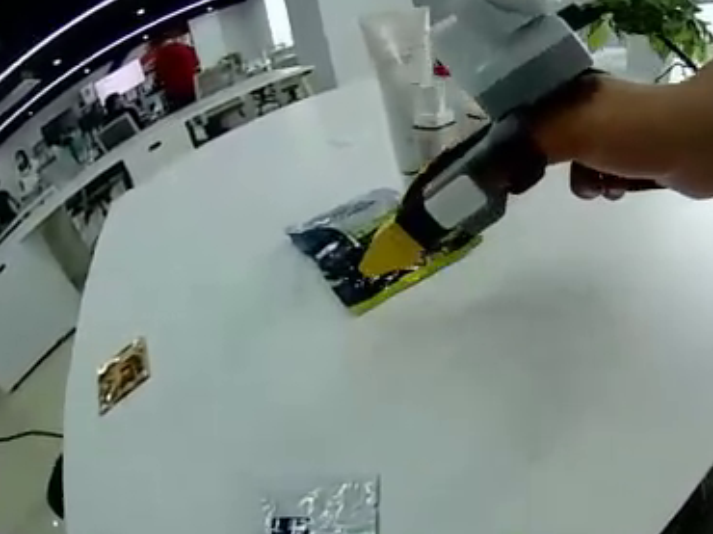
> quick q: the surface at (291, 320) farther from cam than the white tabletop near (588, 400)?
yes
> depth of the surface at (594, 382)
The range from the camera to the surface at (594, 382) is 0.183 m.
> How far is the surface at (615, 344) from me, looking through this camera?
Along the camera's viewing axis, the surface at (615, 344) is 0.199 m out.
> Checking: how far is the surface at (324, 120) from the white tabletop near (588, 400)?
The vector from the surface at (324, 120) to the white tabletop near (588, 400) has a length of 0.733 m.
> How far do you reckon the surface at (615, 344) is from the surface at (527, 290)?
The surface at (615, 344) and the surface at (527, 290) sit about 0.071 m from each other.
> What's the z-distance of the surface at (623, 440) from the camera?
From the lens, the surface at (623, 440) is about 0.152 m away.
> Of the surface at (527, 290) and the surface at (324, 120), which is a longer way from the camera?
Between the surface at (527, 290) and the surface at (324, 120), the one lying at greater depth is the surface at (324, 120).
